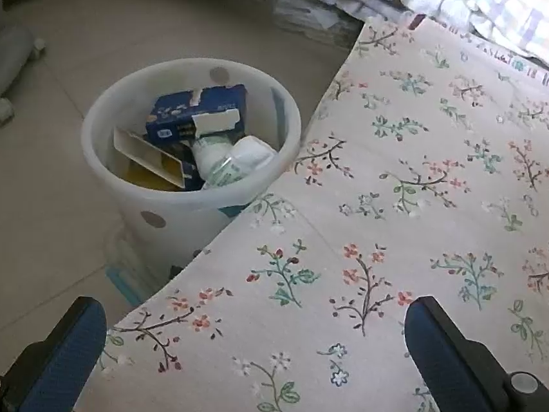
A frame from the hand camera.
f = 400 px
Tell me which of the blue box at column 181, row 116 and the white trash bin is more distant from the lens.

the blue box

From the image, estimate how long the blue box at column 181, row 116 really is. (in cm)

~8.7cm

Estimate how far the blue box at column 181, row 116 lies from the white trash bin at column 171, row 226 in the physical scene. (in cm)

~10.2cm

